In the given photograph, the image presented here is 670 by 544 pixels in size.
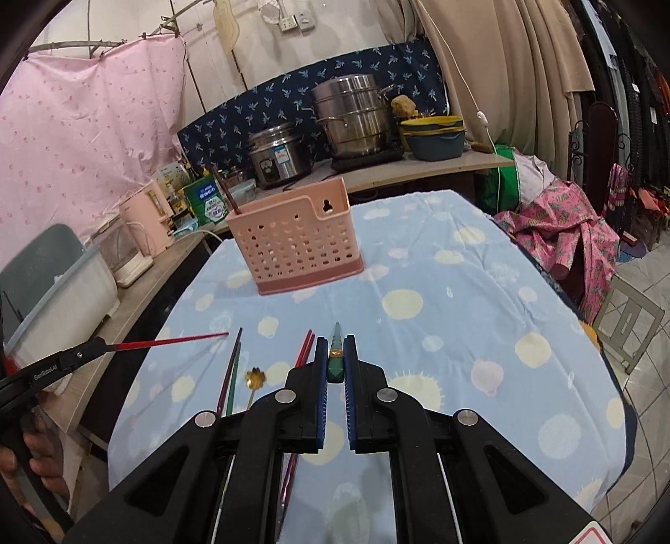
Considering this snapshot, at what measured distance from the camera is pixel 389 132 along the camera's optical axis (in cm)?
88.4

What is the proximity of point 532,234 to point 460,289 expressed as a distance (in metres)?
0.66

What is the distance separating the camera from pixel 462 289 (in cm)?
31.8

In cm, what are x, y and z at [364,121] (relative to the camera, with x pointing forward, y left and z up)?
(80.8, -9.9, 57.7)

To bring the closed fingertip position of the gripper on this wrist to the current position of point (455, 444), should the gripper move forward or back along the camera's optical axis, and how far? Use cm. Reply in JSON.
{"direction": "back", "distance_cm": 7.4}

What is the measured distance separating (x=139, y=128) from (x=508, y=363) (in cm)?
153.6

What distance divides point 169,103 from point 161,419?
1.51 meters

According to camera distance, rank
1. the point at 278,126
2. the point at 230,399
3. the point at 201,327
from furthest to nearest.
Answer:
the point at 278,126 > the point at 201,327 > the point at 230,399

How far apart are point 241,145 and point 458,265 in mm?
1300

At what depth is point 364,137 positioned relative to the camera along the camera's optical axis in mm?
851

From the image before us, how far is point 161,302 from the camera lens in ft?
2.24

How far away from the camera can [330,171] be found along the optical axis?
1008mm

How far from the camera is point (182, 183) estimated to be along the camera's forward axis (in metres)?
1.17

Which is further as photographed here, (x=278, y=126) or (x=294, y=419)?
(x=278, y=126)

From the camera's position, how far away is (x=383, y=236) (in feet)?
1.61

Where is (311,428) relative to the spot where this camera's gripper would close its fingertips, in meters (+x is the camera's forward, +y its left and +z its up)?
(-0.064, 0.008, -0.005)

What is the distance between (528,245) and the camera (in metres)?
0.70

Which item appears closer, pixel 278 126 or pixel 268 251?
pixel 268 251

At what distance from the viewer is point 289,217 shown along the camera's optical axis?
0.36 m

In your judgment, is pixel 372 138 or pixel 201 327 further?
pixel 372 138

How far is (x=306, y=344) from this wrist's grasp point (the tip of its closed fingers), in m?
0.20

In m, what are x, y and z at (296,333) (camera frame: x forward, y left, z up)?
(0.343, 0.054, -0.071)

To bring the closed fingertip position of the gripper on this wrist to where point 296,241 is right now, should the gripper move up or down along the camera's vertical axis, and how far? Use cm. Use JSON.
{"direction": "up", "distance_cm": 9.5}

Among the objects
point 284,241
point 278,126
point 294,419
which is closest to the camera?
point 294,419

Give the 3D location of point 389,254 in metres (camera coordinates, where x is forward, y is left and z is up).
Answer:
(0.432, -0.089, 0.045)

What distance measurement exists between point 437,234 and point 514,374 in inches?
11.83

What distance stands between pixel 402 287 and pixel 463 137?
717 millimetres
